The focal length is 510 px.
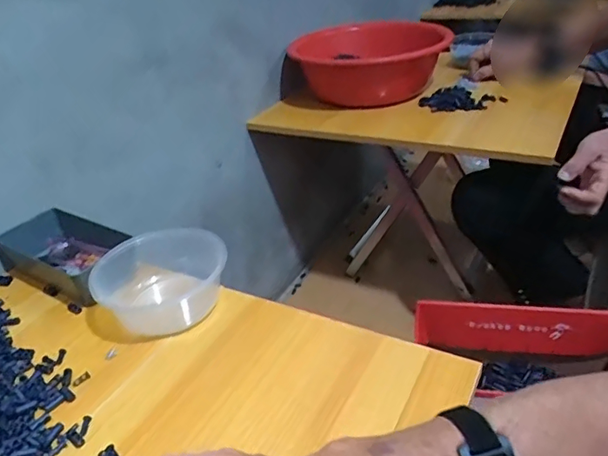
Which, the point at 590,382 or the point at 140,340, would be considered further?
the point at 140,340

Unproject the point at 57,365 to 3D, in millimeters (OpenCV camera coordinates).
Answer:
(-250, 139, 517)

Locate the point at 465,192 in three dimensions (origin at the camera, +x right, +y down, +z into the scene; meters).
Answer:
(0.313, -0.068, 0.985)

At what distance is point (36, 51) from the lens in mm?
691

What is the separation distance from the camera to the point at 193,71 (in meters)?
0.89

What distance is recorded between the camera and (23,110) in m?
0.69

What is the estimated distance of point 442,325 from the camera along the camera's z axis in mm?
995

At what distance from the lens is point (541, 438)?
0.33 meters

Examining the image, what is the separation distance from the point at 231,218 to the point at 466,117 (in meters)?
0.52

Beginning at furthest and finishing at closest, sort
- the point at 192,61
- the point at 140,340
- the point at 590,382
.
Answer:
the point at 192,61 > the point at 140,340 > the point at 590,382

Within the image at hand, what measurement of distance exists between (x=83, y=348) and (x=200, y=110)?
52.8 centimetres

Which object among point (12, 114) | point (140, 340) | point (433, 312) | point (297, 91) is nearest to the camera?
point (140, 340)

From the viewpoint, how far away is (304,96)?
114.6 cm

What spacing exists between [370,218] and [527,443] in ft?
4.19

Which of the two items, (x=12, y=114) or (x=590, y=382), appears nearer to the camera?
(x=590, y=382)

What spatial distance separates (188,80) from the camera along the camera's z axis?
0.89m

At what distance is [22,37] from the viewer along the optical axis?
2.193ft

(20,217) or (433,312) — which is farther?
(433,312)

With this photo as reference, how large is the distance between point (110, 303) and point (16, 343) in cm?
12.6

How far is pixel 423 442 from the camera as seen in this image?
32.2 centimetres

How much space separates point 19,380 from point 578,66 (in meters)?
1.24

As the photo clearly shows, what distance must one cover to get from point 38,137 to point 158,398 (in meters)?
0.45

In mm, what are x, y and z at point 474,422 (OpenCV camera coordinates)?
(112, 128, 335)
